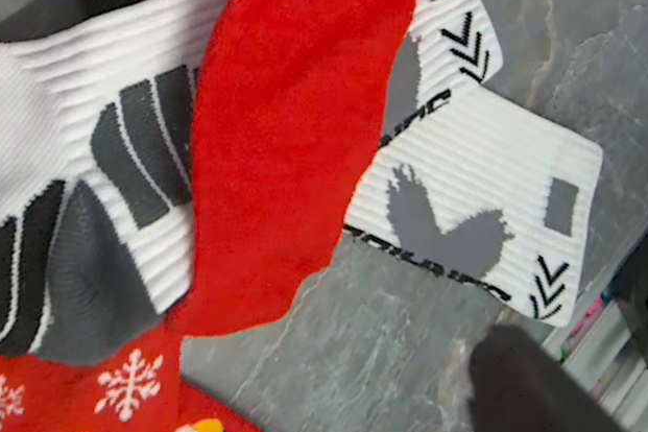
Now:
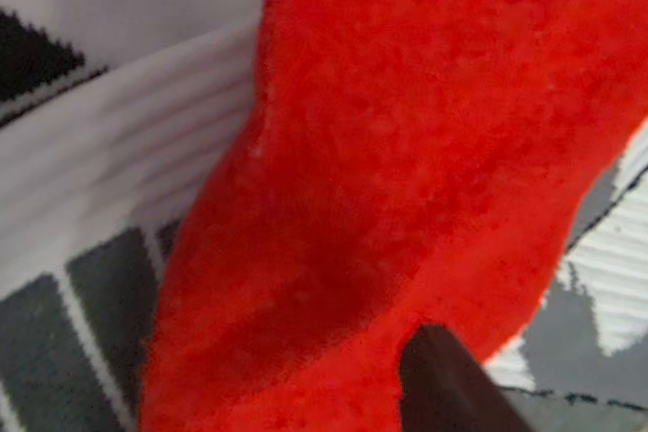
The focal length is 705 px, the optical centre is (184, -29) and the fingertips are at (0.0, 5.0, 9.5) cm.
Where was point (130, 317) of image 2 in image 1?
[180, 107]
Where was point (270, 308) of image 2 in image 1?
[243, 81]
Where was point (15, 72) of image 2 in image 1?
out of view
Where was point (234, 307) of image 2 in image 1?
[228, 78]
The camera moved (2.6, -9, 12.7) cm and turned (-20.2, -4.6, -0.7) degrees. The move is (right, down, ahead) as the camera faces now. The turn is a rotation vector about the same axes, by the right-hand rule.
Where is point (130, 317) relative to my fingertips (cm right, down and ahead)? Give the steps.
Match in image 1: (180, 107)
Lens distortion: small
With the camera's turn undone = (180, 107) rotated by (20.2, 4.6, 0.7) degrees = (237, -144)
Shift in y = -144 − 317 = -461 px
Pixels from centre = -144 − (-29) = -115 px
Depth = (focal length × move down − pixels from centre × move ahead) / shift = (705 × (-9) − (-115) × 12.7) / (-461) = (-6345 − (-1460.5)) / (-461) = -4884.5 / (-461) = 10.6 cm
Right of the camera ≈ -0.8 cm
Down from the camera ≈ 4.9 cm
Offset = (right, down, depth) − fingertips = (-0.8, 4.9, 10.6) − (0.0, 5.0, 9.5) = (-0.8, -0.1, 1.1) cm
Between the fingers? maybe
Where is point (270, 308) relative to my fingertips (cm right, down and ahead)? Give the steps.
Match in image 1: (243, 81)
Lens distortion: small
With the camera's turn undone = (243, 81) rotated by (20.2, 4.6, 0.7) degrees = (302, -169)
Shift in y = -169 − 308 = -477 px
Pixels from centre = -169 − (-29) = -140 px
Depth = (focal length × move down − pixels from centre × move ahead) / shift = (705 × (-9) − (-140) × 12.7) / (-477) = (-6345 − (-1778)) / (-477) = -4567 / (-477) = 9.6 cm
Right of the camera ≈ 1.2 cm
Down from the camera ≈ 4.3 cm
Offset = (right, down, depth) − fingertips = (1.2, 4.3, 9.6) − (0.0, 5.0, 9.5) = (1.2, -0.7, 0.1) cm
Between the fingers? yes
